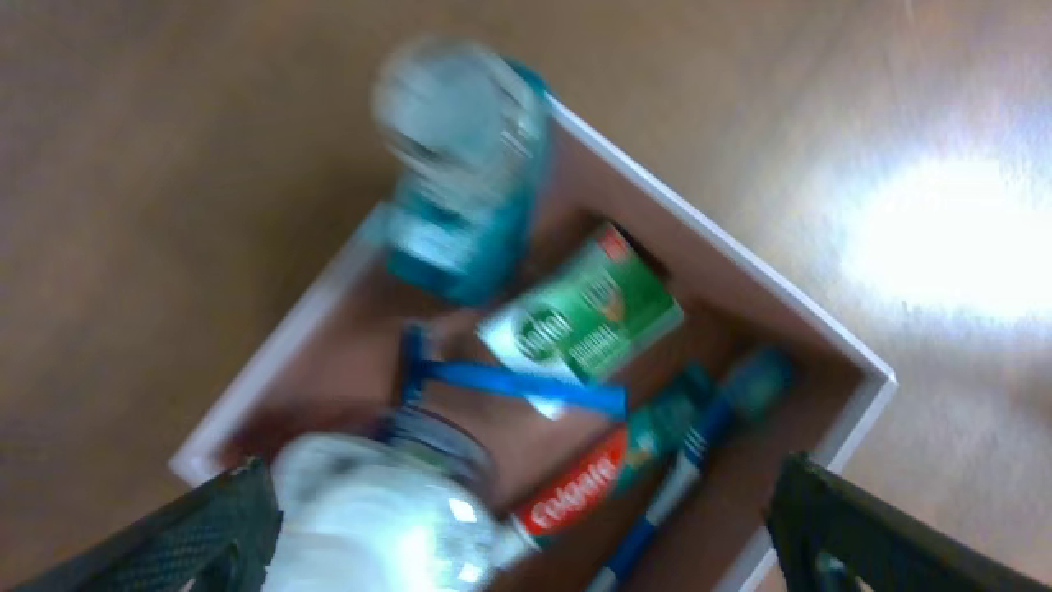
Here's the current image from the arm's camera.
**Question:** If a function returns true when its first argument is farther from the camera, does `check(the mouthwash bottle near (462, 101), the toothpaste tube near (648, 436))` return true?
**Answer:** no

**Question:** If I put my fingers on the left side of the mouthwash bottle near (462, 101), from the camera's view, are they between the mouthwash bottle near (462, 101) and the toothpaste tube?
**Answer:** no

**Question:** To grab the mouthwash bottle near (462, 101) from the side while staying clear of the toothpaste tube, approach from its right or left side, camera's view?
**Answer:** left

**Question:** In a nearest-first ordering of the mouthwash bottle near (462, 101) and the toothpaste tube by distance from the camera, would placing the toothpaste tube first be wrong or correct?
**Answer:** wrong

**Question:** Turning the camera which way, left or right, would fail to move the container near (842, 392) toward the centre of the frame?
**Answer:** left

